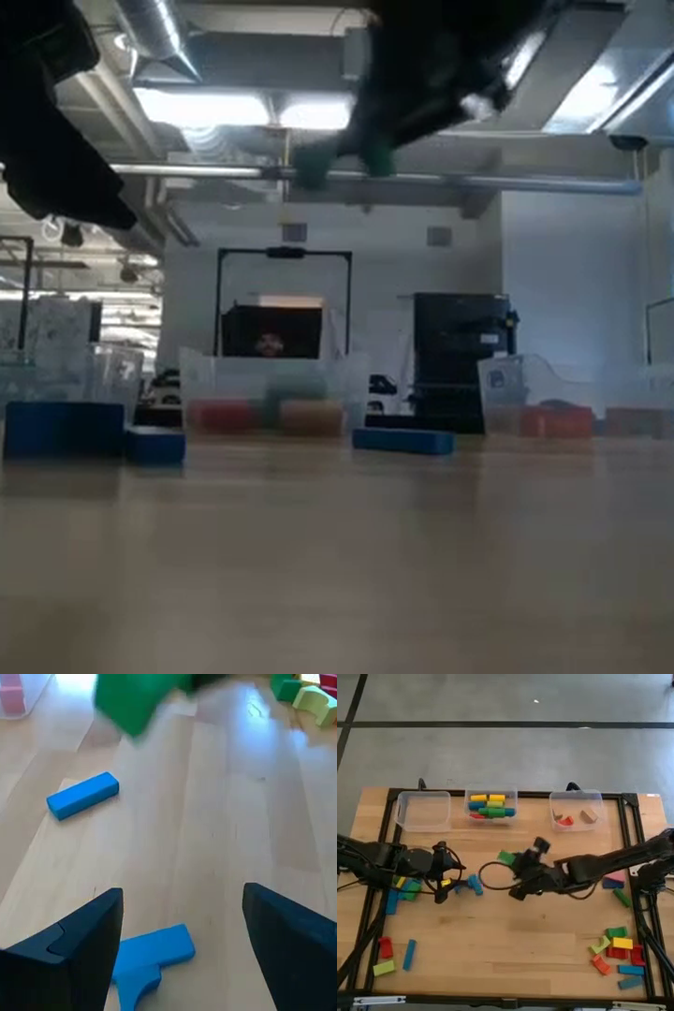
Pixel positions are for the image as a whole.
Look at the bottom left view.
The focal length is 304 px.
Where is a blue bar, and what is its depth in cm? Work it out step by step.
Pixel: (83, 796)
Opposite edges: (49, 810), (116, 779)
Size in the image = √((116 − 49)² + (810 − 779)²) = 74 px
Actual size ≈ 7.9 cm
Depth = focal length × actual size ÷ size in the image = 304 × 7.9 ÷ 74 = 32.5 cm
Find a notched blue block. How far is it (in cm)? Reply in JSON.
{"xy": [155, 949], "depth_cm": 22.7}
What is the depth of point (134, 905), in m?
0.26
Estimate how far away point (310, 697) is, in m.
0.46
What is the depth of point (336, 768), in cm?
39.0
